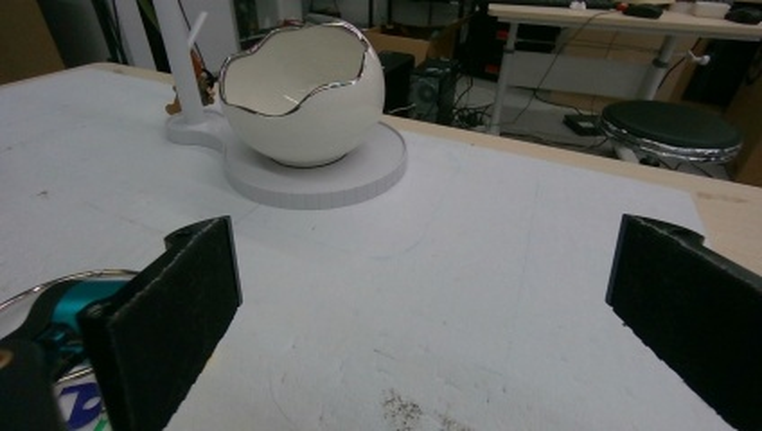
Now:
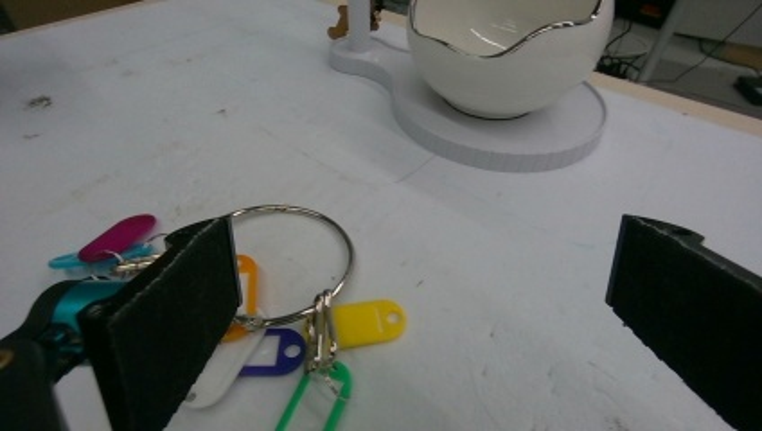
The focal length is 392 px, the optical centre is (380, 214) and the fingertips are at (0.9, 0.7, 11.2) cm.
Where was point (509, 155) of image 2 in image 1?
[319, 194]
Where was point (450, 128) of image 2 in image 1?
[270, 179]
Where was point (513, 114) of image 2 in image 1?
[325, 160]
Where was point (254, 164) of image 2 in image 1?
[74, 237]
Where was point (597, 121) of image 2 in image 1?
[397, 157]
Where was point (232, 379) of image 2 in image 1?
out of view
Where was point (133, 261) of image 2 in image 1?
out of view
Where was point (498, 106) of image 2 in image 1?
[309, 156]
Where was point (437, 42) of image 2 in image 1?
[239, 108]
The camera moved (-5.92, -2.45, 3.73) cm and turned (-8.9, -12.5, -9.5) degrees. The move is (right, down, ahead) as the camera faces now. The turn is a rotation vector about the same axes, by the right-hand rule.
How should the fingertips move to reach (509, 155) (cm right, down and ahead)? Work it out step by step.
In image 1: (319, 194)
Lens distortion: small
Without the rotation = (319, 194) rotated by (8.9, 12.5, 9.5) degrees = (414, 130)
Disparity in x = 414 - 509 = -95 px
Pixels from centre = 414 - 380 = 34 px
Depth = (focal length * move right - pixels from centre * move ahead) / disparity = (392 * (-5.92) - 34 * 3.73) / (-95) = (-2320.64 - 126.82) / (-95) = -2447.46 / (-95) = 25.8 cm
Right of the camera = (x - centre x) * depth / focal length = (509 - 380) * 25.8 / 392 = 8.5 cm
Down from the camera = (y - centre y) * depth / focal length = (155 - 214) * 25.8 / 392 = -3.9 cm
Offset = (right, down, depth) - fingertips = (8.5, -3.9, 25.8) - (0.9, 0.7, 11.2) = (7.6, -4.6, 14.6) cm
Between the fingers? no
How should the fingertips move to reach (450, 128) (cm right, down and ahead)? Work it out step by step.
In image 1: (270, 179)
Lens distortion: small
Without the rotation = (270, 179) rotated by (8.9, 12.5, 9.5) degrees = (368, 108)
Disparity in x = 368 - 450 = -82 px
Pixels from centre = 368 - 380 = -12 px
Depth = (focal length * move right - pixels from centre * move ahead) / disparity = (392 * (-5.92) - (-12) * 3.73) / (-82) = (-2320.64 - (-44.76)) / (-82) = -2275.88 / (-82) = 27.8 cm
Right of the camera = (x - centre x) * depth / focal length = (450 - 380) * 27.8 / 392 = 5.0 cm
Down from the camera = (y - centre y) * depth / focal length = (128 - 214) * 27.8 / 392 = -6.1 cm
Offset = (right, down, depth) - fingertips = (5.0, -6.1, 27.8) - (0.9, 0.7, 11.2) = (4.1, -6.8, 16.6) cm
Between the fingers? no
